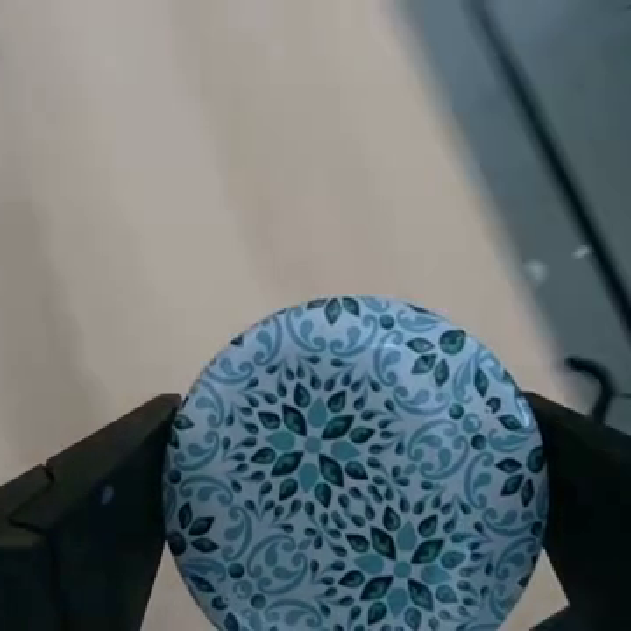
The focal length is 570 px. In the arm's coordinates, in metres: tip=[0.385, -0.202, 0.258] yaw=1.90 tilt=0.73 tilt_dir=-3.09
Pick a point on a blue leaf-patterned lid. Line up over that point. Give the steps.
Blue leaf-patterned lid: at (354, 465)
Spot straight below the gripper: (342, 416)
Error right in the picture ≈ -0.006 m (measured in the arm's xy plane; from this camera angle, the point appears right of the landing spot)
Error up in the picture ≈ -0.012 m
Picture right, in the arm's axes = (cos(yaw), sin(yaw)) = (cos(1.90), sin(1.90)) = (-0.323, 0.946)
Picture up, in the arm's axes = (-sin(yaw), cos(yaw)) = (-0.946, -0.323)
Move = error right × picture right + error up × picture up = -0.006 × (-0.323, 0.946) + (-0.012) × (-0.946, -0.323) = (0.013, -0.002) m
New position = tip + move = (0.385, -0.202) + (0.013, -0.002) = (0.398, -0.204) m
Distance to move = √(0.013² + (-0.002)²) = 0.013 m
Lined up to begin with (within 0.02 m)? 0.013 < 0.02, so yes
